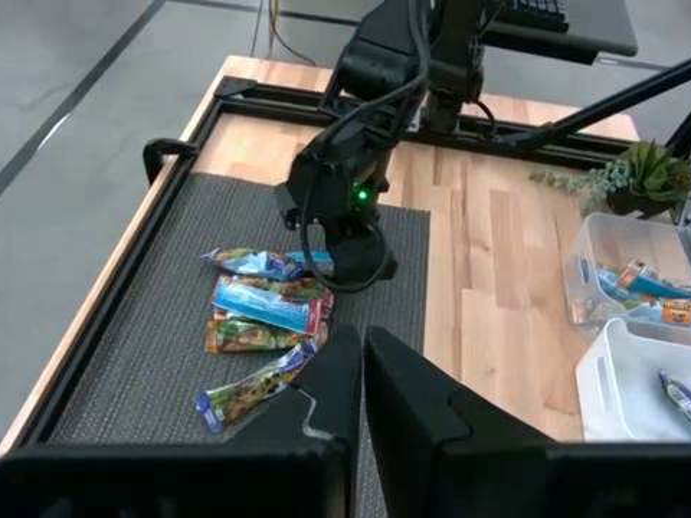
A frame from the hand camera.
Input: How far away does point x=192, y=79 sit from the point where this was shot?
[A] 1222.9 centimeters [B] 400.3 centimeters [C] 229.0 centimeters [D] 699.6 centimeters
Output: C
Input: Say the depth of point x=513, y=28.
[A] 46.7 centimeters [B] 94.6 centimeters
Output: B
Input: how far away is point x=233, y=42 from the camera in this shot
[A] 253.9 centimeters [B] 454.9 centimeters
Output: A
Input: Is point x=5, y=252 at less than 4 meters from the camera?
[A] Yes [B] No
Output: A
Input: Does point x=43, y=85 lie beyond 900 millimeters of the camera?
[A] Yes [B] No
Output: A
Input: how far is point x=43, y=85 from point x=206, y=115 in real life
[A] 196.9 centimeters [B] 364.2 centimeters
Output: A
